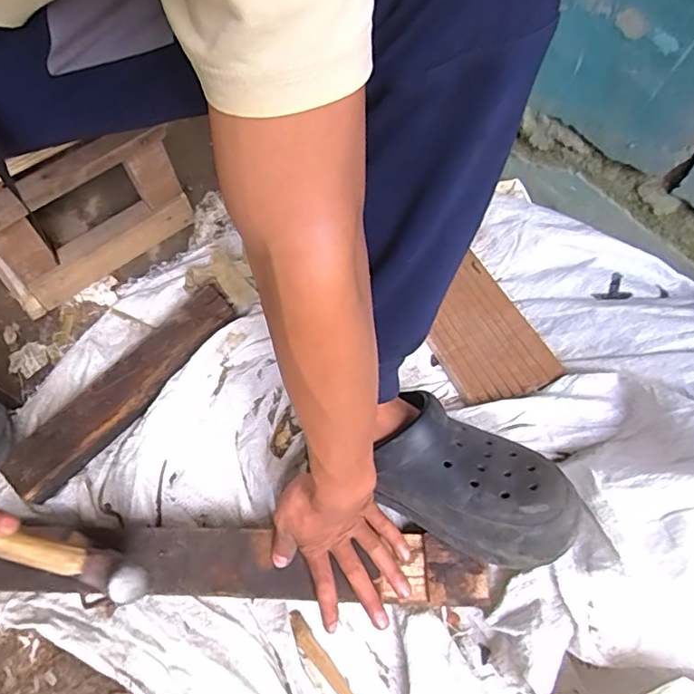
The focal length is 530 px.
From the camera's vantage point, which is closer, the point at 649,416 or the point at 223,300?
the point at 649,416

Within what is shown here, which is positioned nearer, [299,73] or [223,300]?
[299,73]

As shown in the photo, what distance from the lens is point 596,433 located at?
23.61 inches

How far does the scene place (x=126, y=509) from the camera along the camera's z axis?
1.908 feet

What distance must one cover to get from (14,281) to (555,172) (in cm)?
71.4

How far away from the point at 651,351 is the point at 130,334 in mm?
612

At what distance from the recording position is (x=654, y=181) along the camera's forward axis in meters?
0.63

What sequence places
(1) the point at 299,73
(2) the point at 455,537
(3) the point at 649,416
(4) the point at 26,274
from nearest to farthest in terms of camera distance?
(1) the point at 299,73 → (2) the point at 455,537 → (3) the point at 649,416 → (4) the point at 26,274

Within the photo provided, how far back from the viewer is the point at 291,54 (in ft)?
0.69

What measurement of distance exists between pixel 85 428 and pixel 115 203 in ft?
1.18

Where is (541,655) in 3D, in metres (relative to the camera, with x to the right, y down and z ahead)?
(0.156, 0.251, 0.464)

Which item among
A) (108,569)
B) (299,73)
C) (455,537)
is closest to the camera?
(299,73)

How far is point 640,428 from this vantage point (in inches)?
22.21

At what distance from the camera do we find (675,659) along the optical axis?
46.6cm

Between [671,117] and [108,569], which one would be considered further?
[671,117]

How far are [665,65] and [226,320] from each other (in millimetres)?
548

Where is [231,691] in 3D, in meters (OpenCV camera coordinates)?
(-0.109, 0.315, 0.500)

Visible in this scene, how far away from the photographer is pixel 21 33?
28.6cm

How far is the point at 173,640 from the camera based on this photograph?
0.52 metres

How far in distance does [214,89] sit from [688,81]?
524mm

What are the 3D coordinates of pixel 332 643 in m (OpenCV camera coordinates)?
(-0.016, 0.280, 0.521)

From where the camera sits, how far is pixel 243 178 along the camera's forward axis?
0.785 ft

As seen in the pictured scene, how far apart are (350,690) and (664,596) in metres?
0.28
